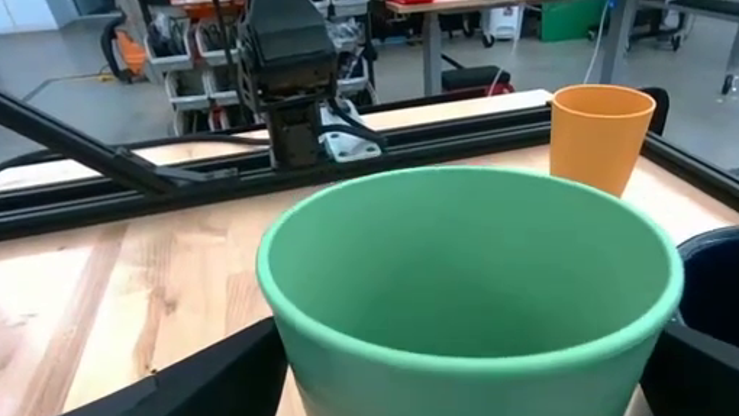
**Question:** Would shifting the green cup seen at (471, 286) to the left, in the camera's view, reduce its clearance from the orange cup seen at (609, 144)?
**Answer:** no

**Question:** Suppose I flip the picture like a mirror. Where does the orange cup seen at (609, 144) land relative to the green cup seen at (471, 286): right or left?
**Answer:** left

